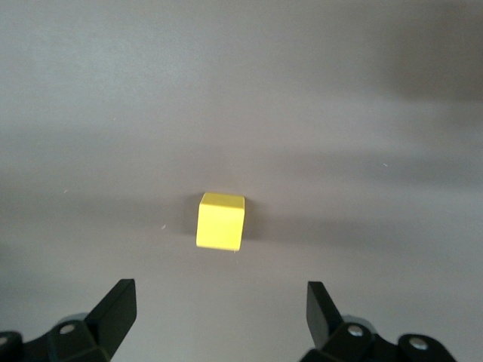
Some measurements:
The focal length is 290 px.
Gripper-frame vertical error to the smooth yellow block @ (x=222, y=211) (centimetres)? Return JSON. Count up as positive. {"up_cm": 1.0}
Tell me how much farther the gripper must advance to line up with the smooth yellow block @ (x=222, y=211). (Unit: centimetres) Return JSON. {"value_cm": 15.7}
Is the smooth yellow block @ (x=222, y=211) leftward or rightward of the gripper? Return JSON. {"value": "left"}
